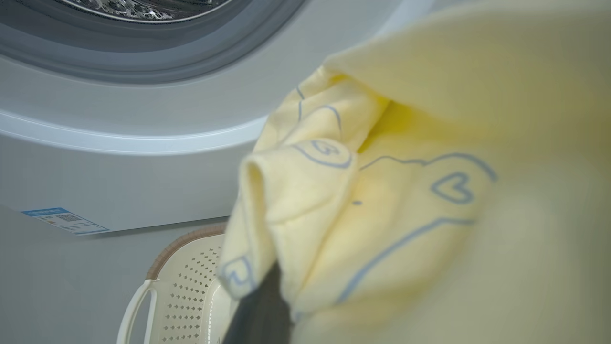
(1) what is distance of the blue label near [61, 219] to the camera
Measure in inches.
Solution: The depth is 13.6 in.
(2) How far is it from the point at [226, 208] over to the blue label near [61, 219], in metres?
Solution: roughly 0.248 m
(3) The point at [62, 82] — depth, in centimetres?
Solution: 18.8 cm or so.
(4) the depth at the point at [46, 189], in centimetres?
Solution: The point at [46, 189] sits about 27.3 cm away.
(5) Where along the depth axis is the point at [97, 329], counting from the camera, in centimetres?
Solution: Roughly 34.9 cm.
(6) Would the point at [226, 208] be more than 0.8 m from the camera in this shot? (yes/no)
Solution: no
